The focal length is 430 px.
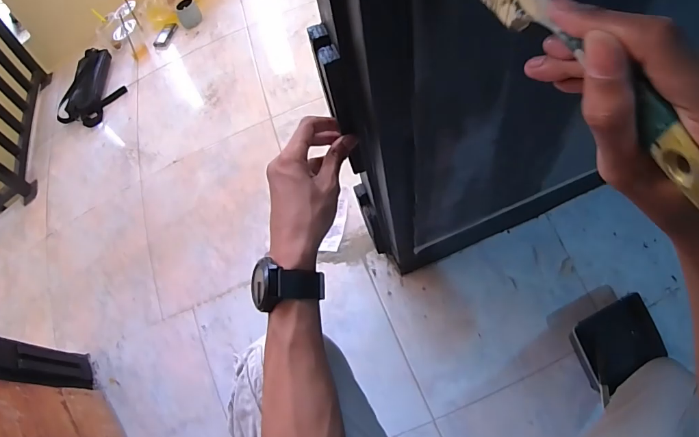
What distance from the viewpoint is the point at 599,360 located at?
0.669 m

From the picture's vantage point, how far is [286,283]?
1.176 feet

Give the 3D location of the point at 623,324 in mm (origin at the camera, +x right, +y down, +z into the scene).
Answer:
(522, 209, 675)

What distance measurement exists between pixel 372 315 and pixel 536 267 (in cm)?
34.3

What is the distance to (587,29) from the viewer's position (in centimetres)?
12.3

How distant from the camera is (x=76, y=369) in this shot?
2.475 feet

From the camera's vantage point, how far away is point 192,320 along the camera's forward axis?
2.849 feet

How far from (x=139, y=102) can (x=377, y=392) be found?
1.072 metres

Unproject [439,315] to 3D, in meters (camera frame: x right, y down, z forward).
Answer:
(0.169, 0.187, 0.787)

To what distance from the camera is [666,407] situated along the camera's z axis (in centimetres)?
42.6

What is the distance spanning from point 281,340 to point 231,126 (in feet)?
2.707

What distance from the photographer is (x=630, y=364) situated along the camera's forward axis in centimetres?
68.2

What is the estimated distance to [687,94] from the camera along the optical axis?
104 mm

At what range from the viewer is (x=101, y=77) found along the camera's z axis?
120.2 centimetres

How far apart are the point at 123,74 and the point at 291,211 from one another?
3.918 ft

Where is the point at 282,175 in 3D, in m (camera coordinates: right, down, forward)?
(-0.063, -0.040, 0.395)

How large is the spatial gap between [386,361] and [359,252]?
0.227m

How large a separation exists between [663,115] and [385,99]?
0.240m
